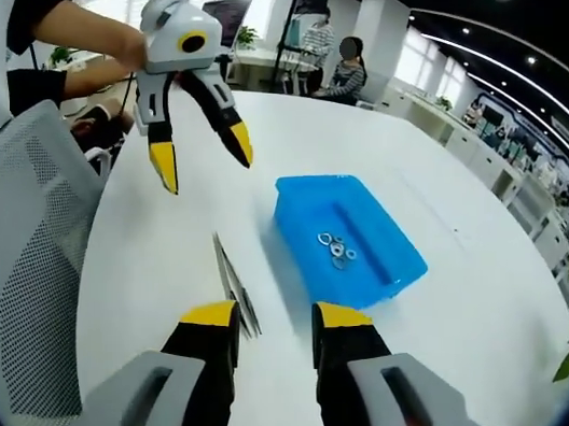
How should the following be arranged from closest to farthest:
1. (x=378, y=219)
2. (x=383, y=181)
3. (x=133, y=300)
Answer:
(x=133, y=300) → (x=378, y=219) → (x=383, y=181)

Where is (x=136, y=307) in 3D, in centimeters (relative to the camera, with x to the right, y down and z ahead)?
(-13.3, 8.8, 16.2)

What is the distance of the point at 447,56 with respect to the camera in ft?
12.342

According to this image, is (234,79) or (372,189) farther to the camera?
(234,79)

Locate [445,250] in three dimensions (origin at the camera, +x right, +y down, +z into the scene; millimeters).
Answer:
(277, 67, 317)

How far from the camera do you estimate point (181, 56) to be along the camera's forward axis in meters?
0.163

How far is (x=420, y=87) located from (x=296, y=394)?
634.5 cm

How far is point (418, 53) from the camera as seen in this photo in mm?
3701

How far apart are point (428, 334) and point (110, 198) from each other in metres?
0.435

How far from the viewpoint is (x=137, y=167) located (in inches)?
11.68

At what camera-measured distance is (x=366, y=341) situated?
0.232ft

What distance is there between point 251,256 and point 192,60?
8.53 inches

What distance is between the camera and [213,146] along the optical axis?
383mm

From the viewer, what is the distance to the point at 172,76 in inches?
7.39

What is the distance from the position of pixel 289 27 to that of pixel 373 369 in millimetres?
2121

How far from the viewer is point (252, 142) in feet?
1.389

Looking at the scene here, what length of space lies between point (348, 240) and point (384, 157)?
34.1 centimetres

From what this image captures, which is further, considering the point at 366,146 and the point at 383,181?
the point at 366,146

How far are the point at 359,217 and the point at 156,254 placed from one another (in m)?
0.254

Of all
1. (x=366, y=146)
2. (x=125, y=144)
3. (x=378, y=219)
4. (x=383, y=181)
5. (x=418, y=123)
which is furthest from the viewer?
(x=418, y=123)

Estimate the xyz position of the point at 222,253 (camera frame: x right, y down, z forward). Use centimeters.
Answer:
(-6.5, 4.3, 23.2)

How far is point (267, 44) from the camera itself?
11.137 ft

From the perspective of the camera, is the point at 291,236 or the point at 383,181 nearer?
the point at 291,236
